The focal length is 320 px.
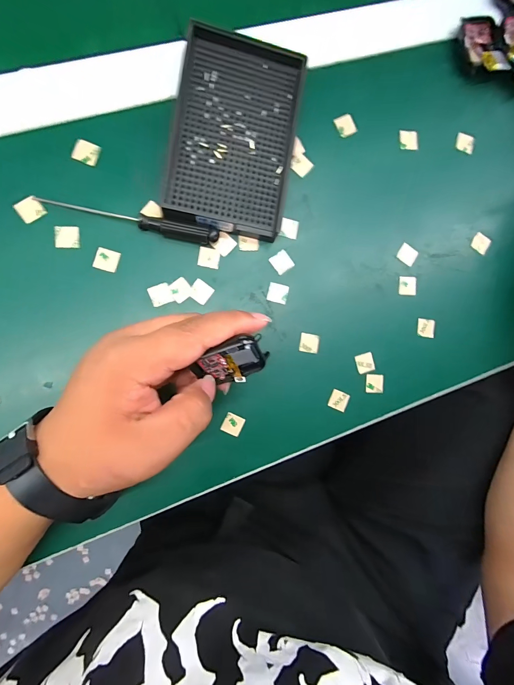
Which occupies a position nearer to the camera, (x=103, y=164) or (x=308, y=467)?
(x=103, y=164)

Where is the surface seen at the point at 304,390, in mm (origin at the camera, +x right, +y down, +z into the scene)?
(40, 41, 273)

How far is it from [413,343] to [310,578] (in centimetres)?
25.7

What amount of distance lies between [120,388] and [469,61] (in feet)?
1.289

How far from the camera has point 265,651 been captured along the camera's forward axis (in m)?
0.215

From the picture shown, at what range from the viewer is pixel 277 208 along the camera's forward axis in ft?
0.822

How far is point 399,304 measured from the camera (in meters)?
0.284

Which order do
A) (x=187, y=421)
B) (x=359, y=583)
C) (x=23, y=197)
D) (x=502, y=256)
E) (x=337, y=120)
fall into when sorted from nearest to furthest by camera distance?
(x=187, y=421) → (x=23, y=197) → (x=337, y=120) → (x=502, y=256) → (x=359, y=583)

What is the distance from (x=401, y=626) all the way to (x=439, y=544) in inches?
3.54

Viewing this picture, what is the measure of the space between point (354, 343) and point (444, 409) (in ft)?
0.461

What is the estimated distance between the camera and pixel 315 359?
27.1 cm

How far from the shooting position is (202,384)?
0.196 m

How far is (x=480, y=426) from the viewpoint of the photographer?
12.39 inches

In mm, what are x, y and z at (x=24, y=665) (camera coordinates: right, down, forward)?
(-137, 190, 190)

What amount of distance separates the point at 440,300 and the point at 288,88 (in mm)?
215

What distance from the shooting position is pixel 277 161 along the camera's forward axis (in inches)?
9.84

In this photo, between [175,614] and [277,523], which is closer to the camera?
[175,614]

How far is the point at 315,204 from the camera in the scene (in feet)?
0.892

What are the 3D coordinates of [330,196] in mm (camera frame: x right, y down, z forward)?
(62, -124, 275)

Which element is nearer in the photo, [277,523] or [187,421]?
[187,421]

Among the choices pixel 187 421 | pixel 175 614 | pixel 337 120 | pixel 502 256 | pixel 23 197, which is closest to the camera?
pixel 187 421

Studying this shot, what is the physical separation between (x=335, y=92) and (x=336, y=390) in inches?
9.74

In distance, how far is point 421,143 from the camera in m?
0.288
